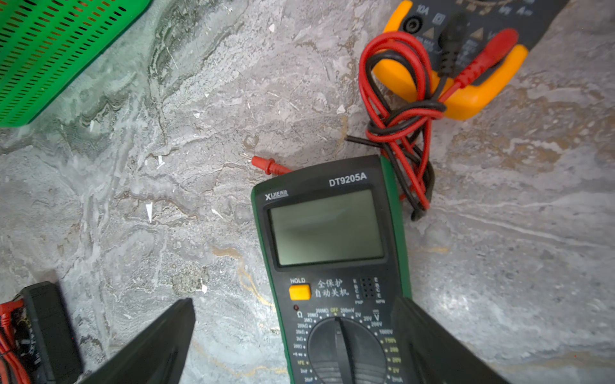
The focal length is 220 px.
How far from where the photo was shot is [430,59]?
4.26 inches

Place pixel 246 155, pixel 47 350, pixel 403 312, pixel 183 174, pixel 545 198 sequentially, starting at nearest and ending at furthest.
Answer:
pixel 403 312
pixel 545 198
pixel 246 155
pixel 183 174
pixel 47 350

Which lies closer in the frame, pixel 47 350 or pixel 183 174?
pixel 183 174

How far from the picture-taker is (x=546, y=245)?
11.8 centimetres

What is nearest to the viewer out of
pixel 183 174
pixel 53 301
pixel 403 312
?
pixel 403 312

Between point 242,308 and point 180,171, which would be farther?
point 180,171

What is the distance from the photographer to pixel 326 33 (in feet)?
0.527

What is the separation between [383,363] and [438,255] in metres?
0.068

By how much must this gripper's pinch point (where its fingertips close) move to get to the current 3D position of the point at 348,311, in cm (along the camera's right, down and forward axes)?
(3.0, 1.4, 2.6)

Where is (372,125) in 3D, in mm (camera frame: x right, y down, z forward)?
(44, -34, 121)

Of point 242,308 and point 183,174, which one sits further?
point 183,174

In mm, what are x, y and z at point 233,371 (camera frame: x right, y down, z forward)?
(-53, 148, 187)

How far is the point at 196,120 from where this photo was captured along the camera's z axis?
0.202 m

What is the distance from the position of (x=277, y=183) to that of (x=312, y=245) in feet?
0.137

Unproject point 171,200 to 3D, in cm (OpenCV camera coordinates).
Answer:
(-12.2, 1.0, 21.3)

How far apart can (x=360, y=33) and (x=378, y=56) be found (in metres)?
0.071

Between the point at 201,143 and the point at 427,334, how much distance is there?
0.666 feet

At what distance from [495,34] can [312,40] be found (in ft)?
0.359

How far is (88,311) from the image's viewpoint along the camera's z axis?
0.259 m

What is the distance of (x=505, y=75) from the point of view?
9.9 centimetres

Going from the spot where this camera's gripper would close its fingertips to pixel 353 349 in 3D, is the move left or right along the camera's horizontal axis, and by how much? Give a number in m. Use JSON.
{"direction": "right", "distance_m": 0.033}

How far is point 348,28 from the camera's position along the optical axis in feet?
0.509

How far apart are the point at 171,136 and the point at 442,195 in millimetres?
235

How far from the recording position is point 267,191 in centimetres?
13.6

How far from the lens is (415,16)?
11.1 centimetres

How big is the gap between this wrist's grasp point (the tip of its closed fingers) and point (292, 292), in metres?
0.037

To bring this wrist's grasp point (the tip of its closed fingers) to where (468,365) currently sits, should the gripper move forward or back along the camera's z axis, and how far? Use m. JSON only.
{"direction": "back", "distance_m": 0.033}
